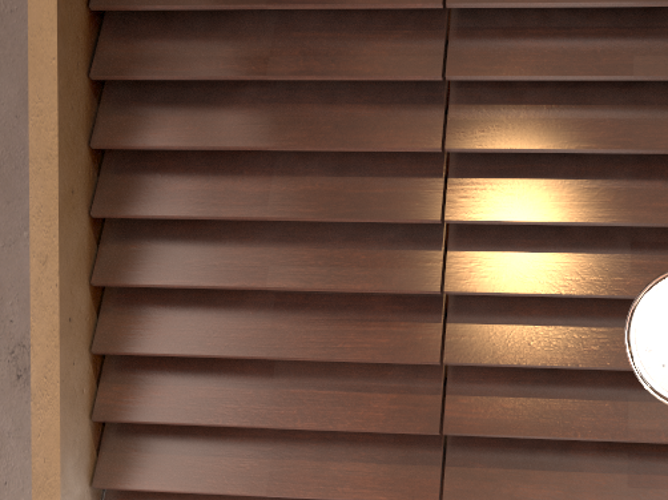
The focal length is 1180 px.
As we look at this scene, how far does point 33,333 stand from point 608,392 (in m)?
1.66

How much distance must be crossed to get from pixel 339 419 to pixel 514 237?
682 mm

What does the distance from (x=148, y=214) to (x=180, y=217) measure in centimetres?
9

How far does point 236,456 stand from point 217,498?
5.8 inches

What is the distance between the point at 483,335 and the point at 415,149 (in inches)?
20.8

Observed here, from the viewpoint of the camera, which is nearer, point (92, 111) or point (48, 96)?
point (48, 96)

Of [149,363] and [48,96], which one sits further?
[149,363]

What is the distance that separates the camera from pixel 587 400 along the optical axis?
3105 millimetres

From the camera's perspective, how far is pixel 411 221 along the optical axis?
10.3 feet

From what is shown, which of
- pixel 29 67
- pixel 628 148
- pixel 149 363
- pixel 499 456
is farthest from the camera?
pixel 149 363

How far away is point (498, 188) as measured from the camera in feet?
10.2

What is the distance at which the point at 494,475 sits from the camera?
3.17 meters

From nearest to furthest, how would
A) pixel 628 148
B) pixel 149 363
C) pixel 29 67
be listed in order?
1. pixel 29 67
2. pixel 628 148
3. pixel 149 363

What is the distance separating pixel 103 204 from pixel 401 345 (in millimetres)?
912

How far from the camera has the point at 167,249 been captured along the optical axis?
3348 millimetres

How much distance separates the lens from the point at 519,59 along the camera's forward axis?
3046 millimetres

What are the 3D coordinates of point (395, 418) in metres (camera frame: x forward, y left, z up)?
(3.20, -0.17, -0.45)

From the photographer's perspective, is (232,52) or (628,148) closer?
(628,148)

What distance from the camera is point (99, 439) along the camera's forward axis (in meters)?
3.46

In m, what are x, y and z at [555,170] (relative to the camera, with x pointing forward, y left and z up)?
(3.10, -0.59, 0.21)

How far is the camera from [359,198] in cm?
318

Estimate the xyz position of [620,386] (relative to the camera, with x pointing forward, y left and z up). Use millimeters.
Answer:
(3104, -764, -365)

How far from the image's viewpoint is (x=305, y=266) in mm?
3237
